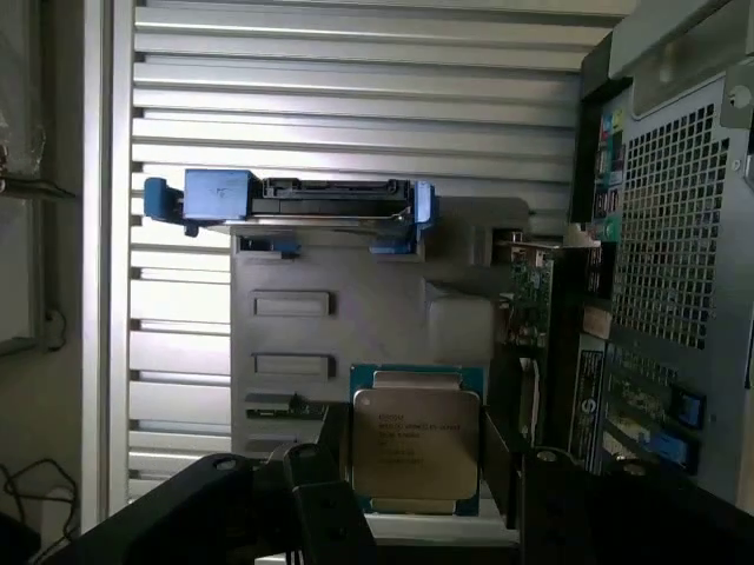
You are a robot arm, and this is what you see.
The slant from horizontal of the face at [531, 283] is 81°.
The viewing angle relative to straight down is 3°.
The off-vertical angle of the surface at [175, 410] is 90°.
